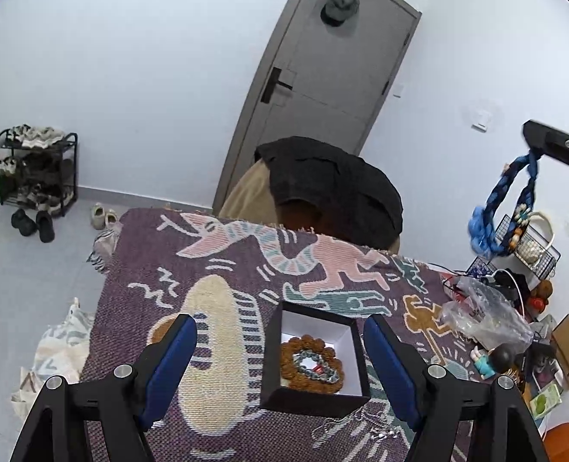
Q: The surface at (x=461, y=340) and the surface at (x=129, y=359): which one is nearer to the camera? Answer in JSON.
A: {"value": "surface at (x=129, y=359)"}
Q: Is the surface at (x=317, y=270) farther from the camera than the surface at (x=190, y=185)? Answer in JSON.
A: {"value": false}
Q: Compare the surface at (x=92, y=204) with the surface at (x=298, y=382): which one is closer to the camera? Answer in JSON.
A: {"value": "surface at (x=298, y=382)"}
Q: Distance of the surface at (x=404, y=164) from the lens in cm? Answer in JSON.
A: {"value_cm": 142}
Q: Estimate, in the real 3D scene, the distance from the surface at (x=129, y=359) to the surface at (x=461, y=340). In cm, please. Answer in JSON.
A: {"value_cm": 63}
